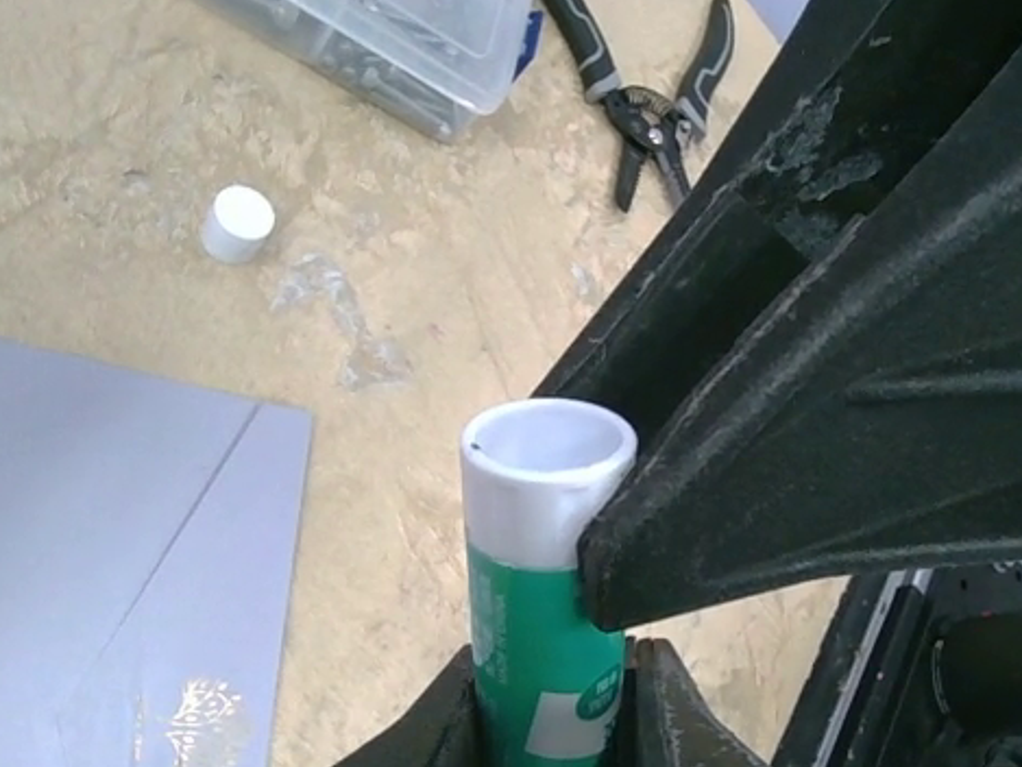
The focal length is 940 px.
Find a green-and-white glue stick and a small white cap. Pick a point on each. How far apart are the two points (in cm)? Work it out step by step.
Green-and-white glue stick: at (548, 447), depth ≈ 10.6 cm
Small white cap: at (238, 225), depth ≈ 31.3 cm
Difference in the image plane ≈ 14.9 cm
Depth difference = 31.3 - 10.6 = 20.7 cm
Distance = sqrt(difference in the image plane^2 + depth difference^2) = sqrt(14.9^2 + 20.7^2) = 25.5 cm
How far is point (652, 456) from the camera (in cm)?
10.0
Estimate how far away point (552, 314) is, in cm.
41.0
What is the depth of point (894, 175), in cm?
12.2
